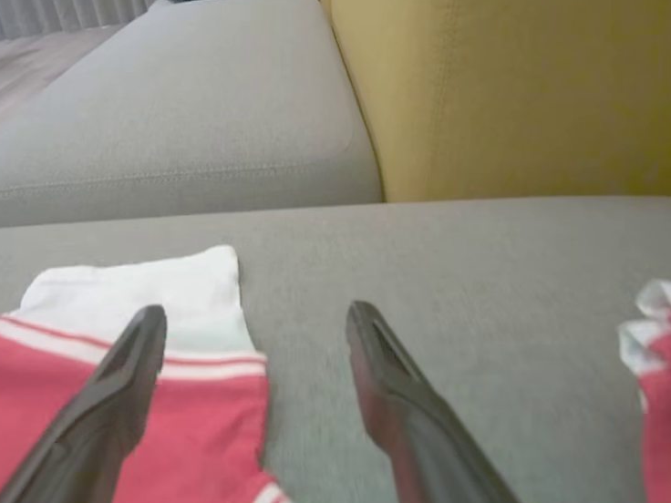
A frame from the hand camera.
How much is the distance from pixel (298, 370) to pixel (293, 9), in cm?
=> 111.9 centimeters
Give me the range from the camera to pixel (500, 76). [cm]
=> 40.4 centimeters
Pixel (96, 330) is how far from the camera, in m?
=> 0.209 meters
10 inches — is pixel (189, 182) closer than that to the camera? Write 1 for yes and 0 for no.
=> 0
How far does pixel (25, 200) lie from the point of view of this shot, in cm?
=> 47.5 centimeters
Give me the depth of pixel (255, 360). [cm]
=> 19.8 centimeters
